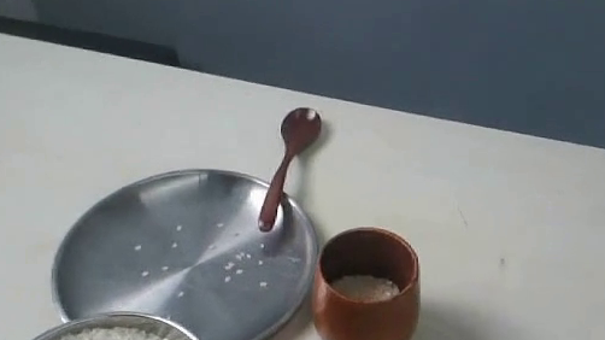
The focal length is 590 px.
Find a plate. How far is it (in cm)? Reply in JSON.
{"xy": [113, 265], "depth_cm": 46.9}
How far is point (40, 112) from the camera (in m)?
0.622
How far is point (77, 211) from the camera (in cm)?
52.3
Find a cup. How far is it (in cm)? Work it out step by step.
Position in the image: (365, 311)
Opposite edges: (315, 287), (419, 297)
Apparent size = √((419 - 315)² + (297 - 287)²) = 104 px
Real size ≈ 6.8 cm
Distance from the camera = focal length · real size / apparent size = 590 · 6.8 / 104 = 38.6 cm
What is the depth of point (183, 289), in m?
0.462
